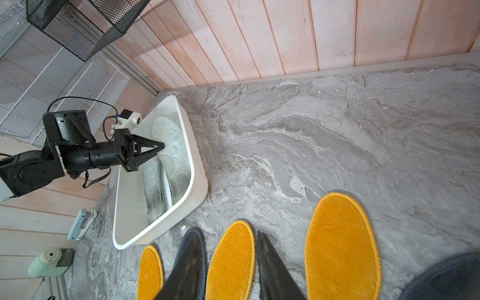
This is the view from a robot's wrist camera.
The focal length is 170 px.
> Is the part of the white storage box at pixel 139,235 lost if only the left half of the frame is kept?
no
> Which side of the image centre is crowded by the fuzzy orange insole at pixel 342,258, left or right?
right
